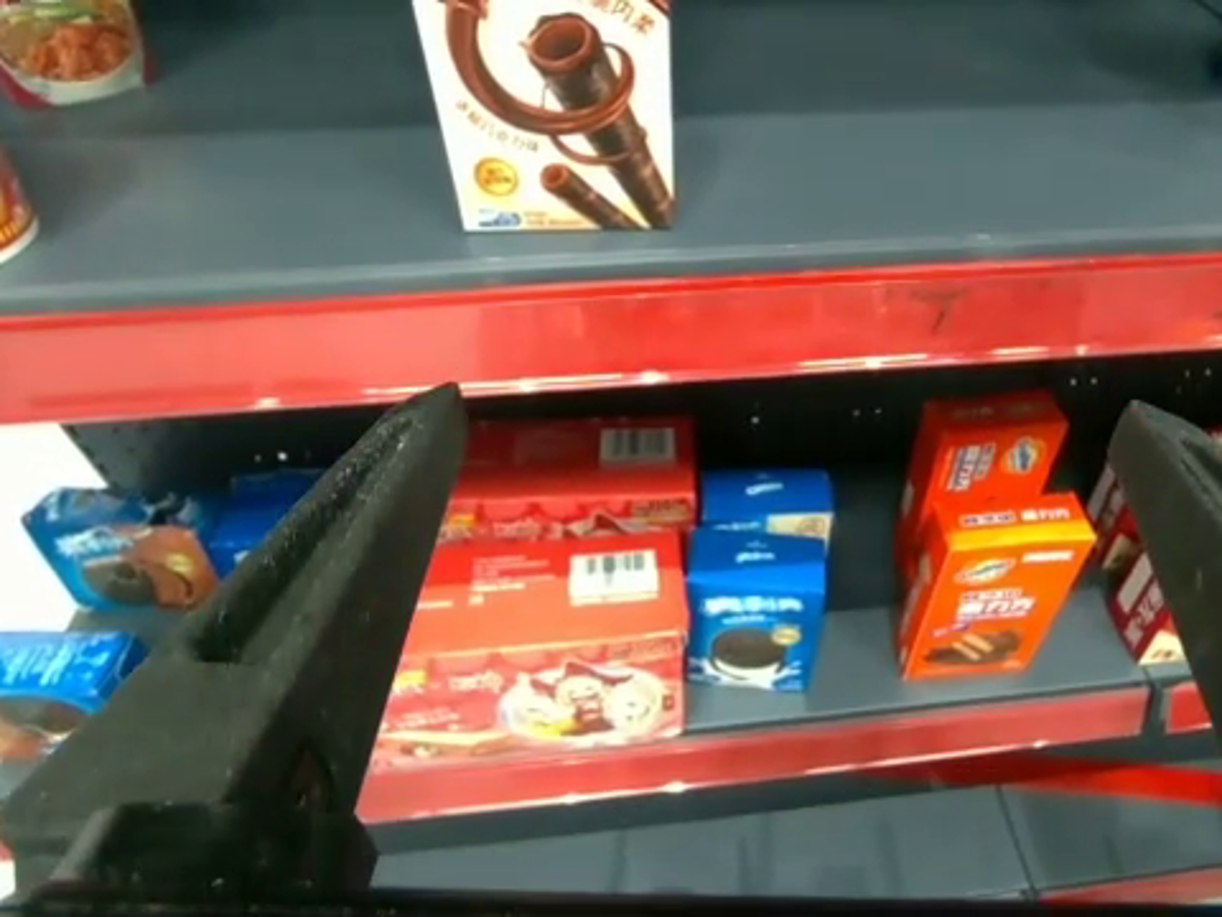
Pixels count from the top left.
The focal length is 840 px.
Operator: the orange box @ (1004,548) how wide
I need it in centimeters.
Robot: About 11.3 centimeters
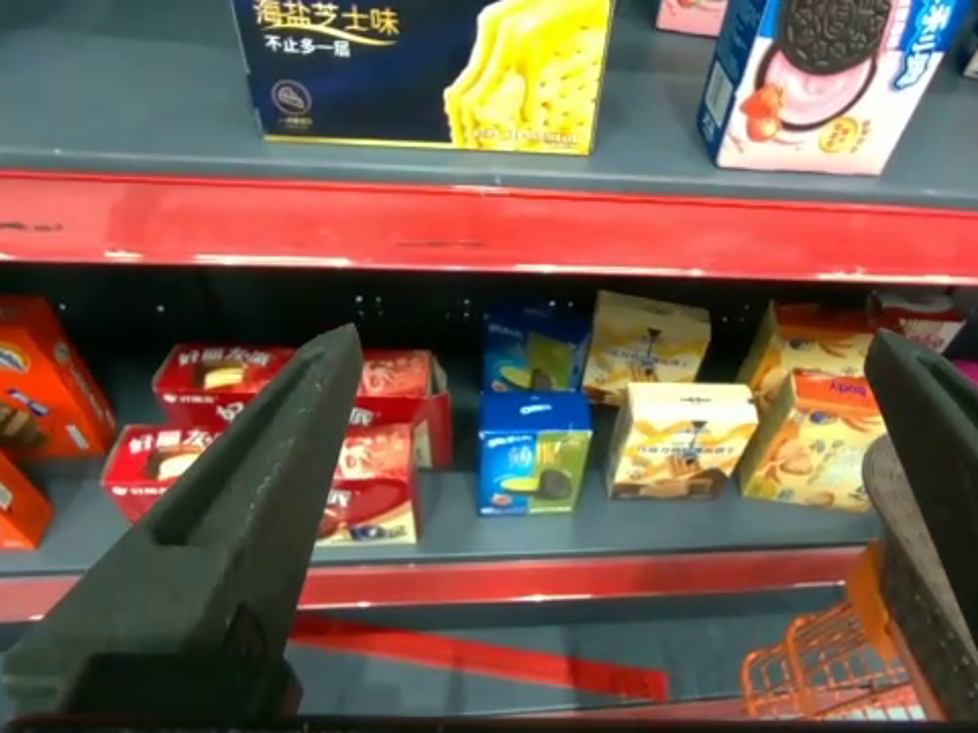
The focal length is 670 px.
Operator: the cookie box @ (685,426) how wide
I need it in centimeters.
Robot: About 11.8 centimeters
